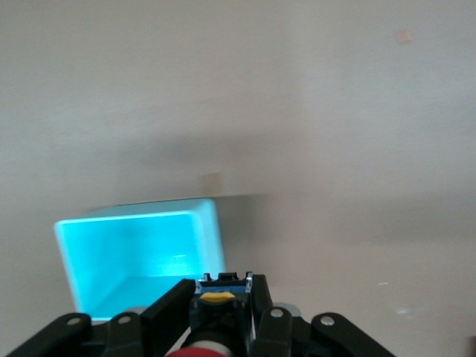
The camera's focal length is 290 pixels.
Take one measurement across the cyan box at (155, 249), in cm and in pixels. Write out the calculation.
Real size ≈ 16.1 cm
Edges: (67, 274), (219, 232)
Size in pixels = √((219 − 67)² + (274 − 232)²) = 158 px
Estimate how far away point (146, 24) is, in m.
0.299
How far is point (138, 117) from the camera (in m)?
0.321
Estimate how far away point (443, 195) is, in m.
0.285
